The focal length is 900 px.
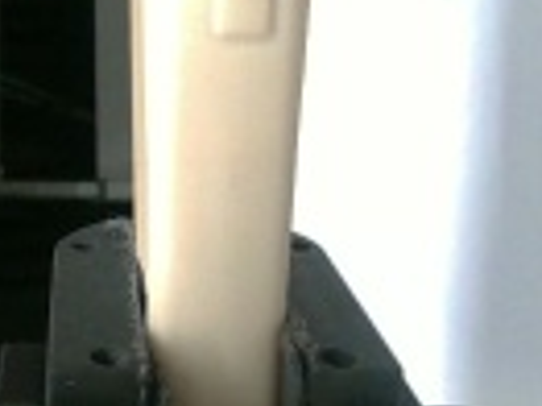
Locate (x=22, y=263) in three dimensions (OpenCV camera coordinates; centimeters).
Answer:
(-46.8, 11.2, 163.7)

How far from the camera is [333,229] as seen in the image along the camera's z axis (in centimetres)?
27.8

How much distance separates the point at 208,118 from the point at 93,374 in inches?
0.96

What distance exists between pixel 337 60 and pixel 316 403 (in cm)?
20.8

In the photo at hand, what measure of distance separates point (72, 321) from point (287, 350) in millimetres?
21

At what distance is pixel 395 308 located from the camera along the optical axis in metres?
0.247

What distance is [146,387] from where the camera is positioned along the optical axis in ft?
0.260

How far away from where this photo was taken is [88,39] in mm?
1830

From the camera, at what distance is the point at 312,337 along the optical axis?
0.284 feet

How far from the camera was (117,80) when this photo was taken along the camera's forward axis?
5.845 ft

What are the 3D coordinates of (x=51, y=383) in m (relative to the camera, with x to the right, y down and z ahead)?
(-0.019, 0.016, 0.077)

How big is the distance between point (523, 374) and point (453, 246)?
3.6 centimetres

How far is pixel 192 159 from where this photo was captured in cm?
7.9

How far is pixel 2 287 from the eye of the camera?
1541 millimetres

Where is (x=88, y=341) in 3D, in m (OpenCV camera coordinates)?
(-0.017, 0.013, 0.082)

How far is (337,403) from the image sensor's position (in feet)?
0.265
